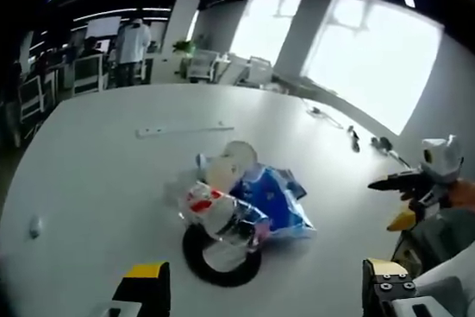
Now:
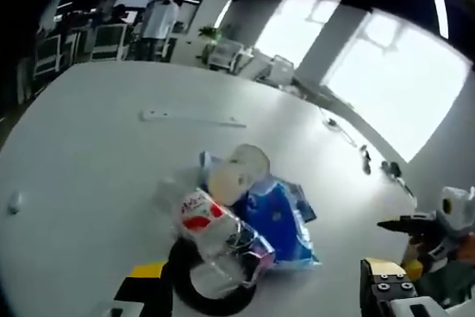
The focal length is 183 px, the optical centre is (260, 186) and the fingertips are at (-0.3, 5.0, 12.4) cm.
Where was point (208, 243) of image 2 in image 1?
[214, 222]
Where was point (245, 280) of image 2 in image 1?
[249, 247]
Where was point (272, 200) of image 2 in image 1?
[264, 184]
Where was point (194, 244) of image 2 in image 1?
[202, 226]
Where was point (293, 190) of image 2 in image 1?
[283, 174]
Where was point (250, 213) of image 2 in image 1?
[247, 198]
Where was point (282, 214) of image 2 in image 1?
[274, 194]
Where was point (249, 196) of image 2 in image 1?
[243, 184]
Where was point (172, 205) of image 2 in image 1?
[178, 199]
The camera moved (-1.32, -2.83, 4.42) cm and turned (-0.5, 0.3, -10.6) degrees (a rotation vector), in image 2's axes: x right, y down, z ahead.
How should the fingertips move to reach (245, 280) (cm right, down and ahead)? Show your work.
Same point in image 1: (249, 247)
Lens distortion: too large to triangulate
Depth: about 17.7 cm
Right of the camera: about -1.6 cm
Down from the camera: about 10.0 cm
From the fingertips = (right, down, depth) - fingertips = (-1.6, 10.0, 17.7) - (-0.3, 5.0, 12.4) = (-1.3, 5.0, 5.3) cm
If I closed now, would that point be between the fingertips? no
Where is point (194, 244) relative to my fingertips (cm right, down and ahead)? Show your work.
Same point in image 1: (202, 226)
Lens distortion: too large to triangulate
Depth: about 18.1 cm
Right of the camera: about -7.1 cm
Down from the camera: about 6.2 cm
From the fingertips = (right, down, depth) - fingertips = (-7.1, 6.2, 18.1) - (-0.3, 5.0, 12.4) = (-6.8, 1.2, 5.7) cm
If I closed now, would that point be between the fingertips? no
